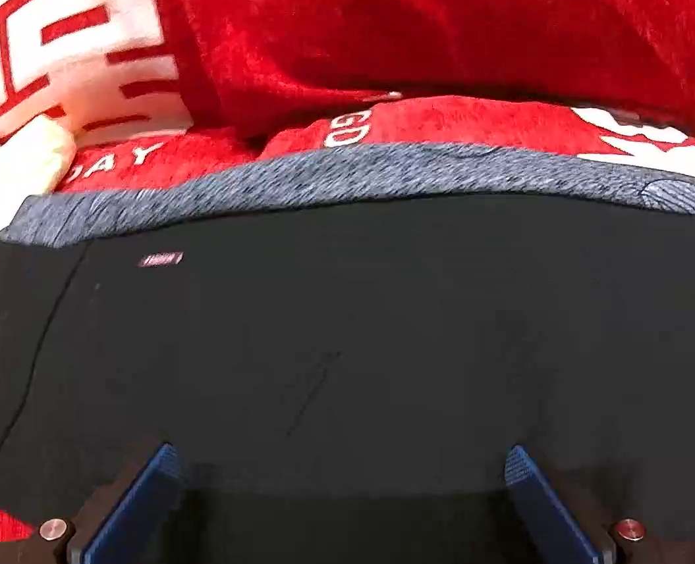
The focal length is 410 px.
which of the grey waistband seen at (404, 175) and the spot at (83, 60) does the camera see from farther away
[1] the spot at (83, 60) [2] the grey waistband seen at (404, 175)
[1] the spot at (83, 60)
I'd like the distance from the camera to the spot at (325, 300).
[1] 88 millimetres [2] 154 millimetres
[2] 154 millimetres
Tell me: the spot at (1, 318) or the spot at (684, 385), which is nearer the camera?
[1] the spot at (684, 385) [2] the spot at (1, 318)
[1] the spot at (684, 385)
